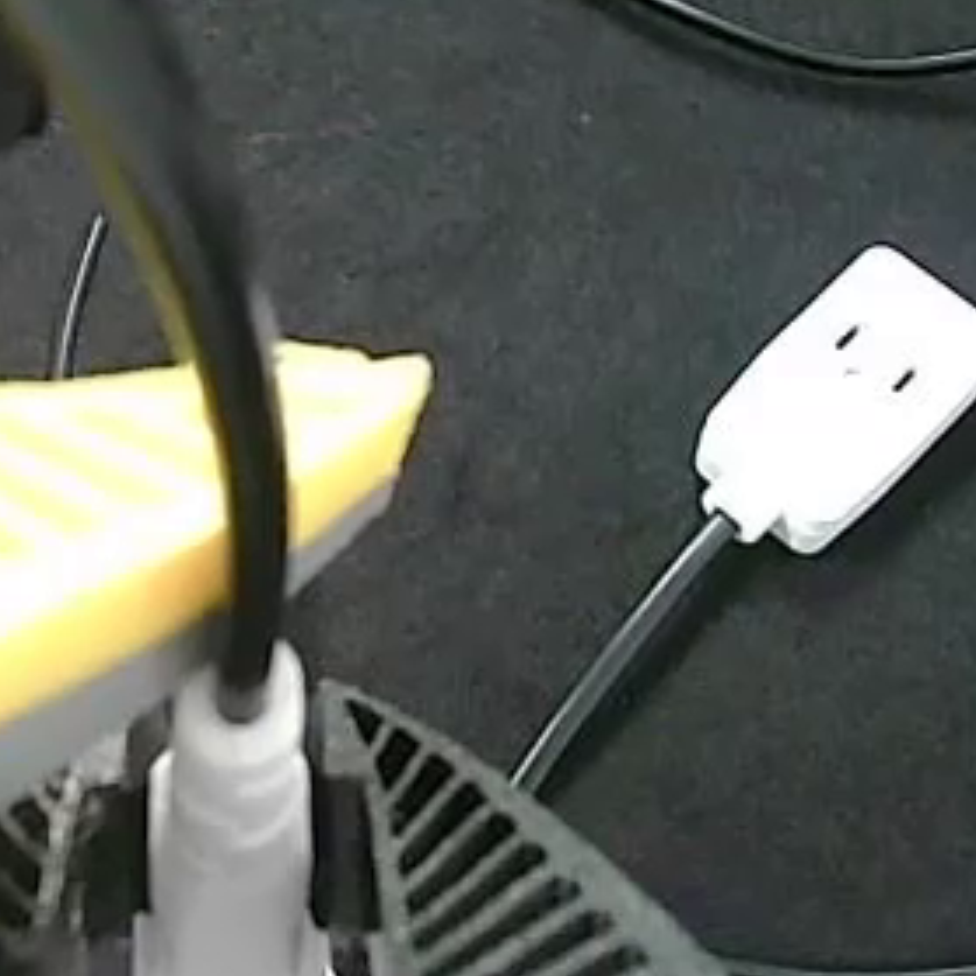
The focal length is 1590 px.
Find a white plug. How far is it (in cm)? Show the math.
Position in the image: (886, 355)
Endpoints: (731, 520), (947, 291)
Size in the image = sqrt((947 - 731)**2 + (520 - 291)**2) = 315 px
Actual size ~ 5.4 cm
Depth = focal length * actual size / size in the image = 1590 * 5.4 / 315 = 27.3 cm
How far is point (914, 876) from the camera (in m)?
0.253
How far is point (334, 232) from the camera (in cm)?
31.4
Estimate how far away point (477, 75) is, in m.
0.327
